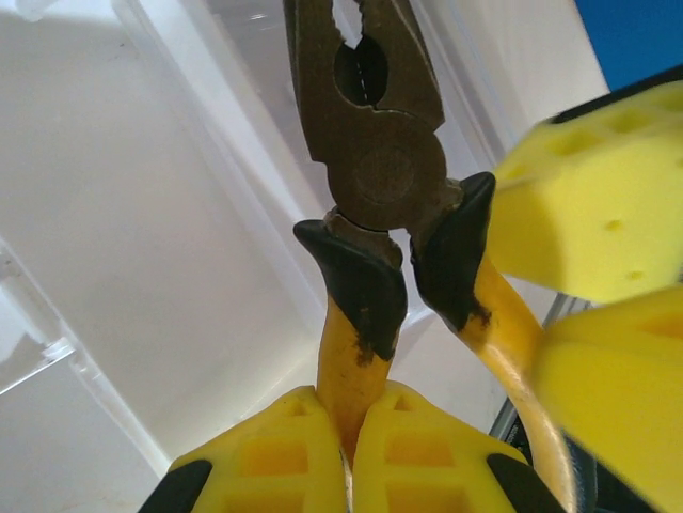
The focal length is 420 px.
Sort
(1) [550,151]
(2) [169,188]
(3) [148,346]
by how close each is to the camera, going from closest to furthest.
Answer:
(1) [550,151] → (3) [148,346] → (2) [169,188]

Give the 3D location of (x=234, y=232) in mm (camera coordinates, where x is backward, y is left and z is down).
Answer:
(-297, 76, -17)

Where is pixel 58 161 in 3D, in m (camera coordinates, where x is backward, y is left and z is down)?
(-0.238, 0.163, -0.054)

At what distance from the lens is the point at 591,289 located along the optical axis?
0.348ft

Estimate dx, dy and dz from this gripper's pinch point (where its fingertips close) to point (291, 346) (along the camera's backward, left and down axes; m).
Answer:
(-0.218, 0.039, 0.032)

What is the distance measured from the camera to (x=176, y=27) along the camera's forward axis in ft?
0.825

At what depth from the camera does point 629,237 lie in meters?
0.097

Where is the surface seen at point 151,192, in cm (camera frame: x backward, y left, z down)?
(-26.7, 12.2, -4.0)

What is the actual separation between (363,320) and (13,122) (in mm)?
255

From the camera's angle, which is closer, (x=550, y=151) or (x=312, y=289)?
(x=550, y=151)

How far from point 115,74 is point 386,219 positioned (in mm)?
271

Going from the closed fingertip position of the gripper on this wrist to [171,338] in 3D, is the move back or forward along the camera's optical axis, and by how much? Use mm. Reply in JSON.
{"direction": "forward", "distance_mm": 166}

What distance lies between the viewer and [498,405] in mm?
461

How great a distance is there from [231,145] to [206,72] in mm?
56

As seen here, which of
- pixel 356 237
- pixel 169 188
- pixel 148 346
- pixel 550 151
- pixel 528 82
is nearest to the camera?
pixel 356 237

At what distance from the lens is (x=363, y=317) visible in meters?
0.074

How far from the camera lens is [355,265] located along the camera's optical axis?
0.230 ft

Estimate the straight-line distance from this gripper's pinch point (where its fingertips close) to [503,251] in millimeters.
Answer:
55

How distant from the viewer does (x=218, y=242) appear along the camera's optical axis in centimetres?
28.9

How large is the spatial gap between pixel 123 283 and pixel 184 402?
0.082 meters

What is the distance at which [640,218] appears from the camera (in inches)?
3.71

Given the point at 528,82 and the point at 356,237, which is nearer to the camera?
the point at 356,237

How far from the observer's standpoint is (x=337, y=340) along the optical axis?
0.250ft

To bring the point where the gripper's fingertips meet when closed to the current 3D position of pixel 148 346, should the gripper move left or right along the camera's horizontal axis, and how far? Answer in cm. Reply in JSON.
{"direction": "left", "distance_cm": 11.8}

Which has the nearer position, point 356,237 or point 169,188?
point 356,237

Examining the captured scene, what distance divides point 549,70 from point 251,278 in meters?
0.466

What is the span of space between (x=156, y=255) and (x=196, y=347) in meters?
0.064
